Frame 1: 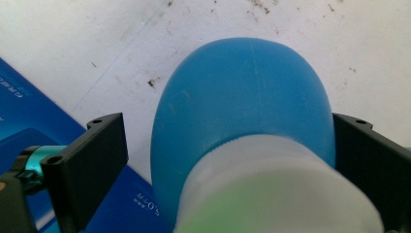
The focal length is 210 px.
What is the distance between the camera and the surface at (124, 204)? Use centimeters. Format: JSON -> {"answer_cm": 19.1}
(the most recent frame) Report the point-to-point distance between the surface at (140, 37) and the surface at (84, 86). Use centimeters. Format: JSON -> {"answer_cm": 7.7}
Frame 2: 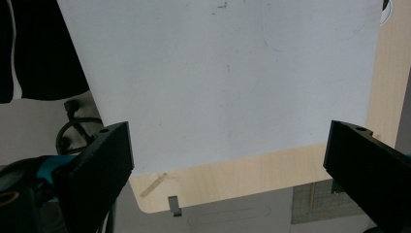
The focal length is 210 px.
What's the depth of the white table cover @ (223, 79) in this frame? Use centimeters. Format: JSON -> {"answer_cm": 37.8}
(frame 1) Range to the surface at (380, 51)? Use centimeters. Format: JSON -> {"answer_cm": 20.9}
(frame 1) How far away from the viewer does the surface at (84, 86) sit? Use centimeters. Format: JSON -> {"answer_cm": 21.4}
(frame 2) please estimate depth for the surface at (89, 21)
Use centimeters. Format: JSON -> {"answer_cm": 31.8}
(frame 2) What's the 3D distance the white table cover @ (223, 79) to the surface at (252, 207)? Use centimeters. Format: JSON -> {"answer_cm": 125.7}
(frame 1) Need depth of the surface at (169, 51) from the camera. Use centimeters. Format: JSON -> {"answer_cm": 20.6}
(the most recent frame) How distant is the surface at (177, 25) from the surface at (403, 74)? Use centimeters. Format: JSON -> {"answer_cm": 45.7}
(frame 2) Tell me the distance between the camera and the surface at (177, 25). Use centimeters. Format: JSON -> {"answer_cm": 33.7}
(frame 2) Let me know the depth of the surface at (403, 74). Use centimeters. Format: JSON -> {"answer_cm": 42.3}
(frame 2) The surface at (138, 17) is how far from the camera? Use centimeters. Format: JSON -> {"answer_cm": 32.6}
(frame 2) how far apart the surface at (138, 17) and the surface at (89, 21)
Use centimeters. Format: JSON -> {"answer_cm": 7.2}
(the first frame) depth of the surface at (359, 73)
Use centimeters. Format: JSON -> {"answer_cm": 21.4}
